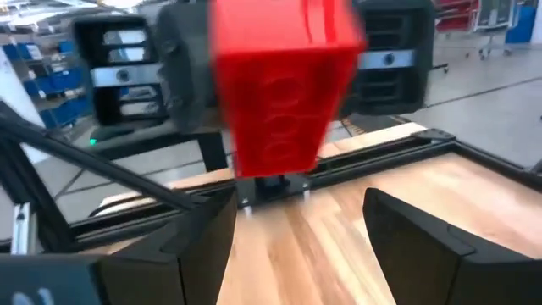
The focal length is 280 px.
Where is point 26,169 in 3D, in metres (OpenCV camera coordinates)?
(-0.355, 0.022, 0.387)

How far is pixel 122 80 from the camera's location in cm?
14.1

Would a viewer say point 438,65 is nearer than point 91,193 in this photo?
No

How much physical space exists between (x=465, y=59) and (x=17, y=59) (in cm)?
681.6

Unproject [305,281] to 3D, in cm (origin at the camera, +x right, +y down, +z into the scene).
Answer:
(3.6, 15.2, 32.5)

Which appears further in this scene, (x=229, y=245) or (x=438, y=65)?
(x=438, y=65)

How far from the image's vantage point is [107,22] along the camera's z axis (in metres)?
0.14

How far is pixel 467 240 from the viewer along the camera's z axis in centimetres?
6.5

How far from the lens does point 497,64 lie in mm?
4163

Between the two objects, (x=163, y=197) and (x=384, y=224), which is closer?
(x=384, y=224)

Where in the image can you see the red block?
[284,85]

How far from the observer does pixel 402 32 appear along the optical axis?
146mm

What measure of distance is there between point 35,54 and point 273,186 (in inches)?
191.01

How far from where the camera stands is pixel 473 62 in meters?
4.50

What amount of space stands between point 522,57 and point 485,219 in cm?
554.9

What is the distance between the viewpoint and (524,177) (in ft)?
1.34

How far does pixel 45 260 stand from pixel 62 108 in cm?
507.6

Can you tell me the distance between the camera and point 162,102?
0.494ft
